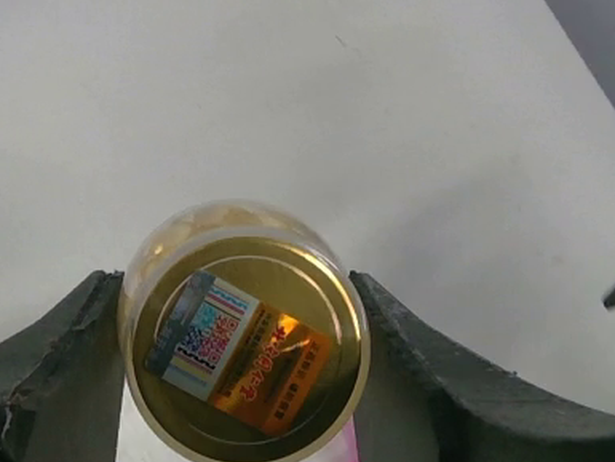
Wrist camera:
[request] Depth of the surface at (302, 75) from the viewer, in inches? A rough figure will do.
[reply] I'd estimate 19 inches.
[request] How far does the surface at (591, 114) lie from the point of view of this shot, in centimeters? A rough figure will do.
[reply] About 65 centimeters.
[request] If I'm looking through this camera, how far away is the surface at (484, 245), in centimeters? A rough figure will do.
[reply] Looks like 52 centimeters.
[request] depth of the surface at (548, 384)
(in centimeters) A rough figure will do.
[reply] 51 centimeters or so.
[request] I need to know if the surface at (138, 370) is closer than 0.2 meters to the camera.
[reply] Yes
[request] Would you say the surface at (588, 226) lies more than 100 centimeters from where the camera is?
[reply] No
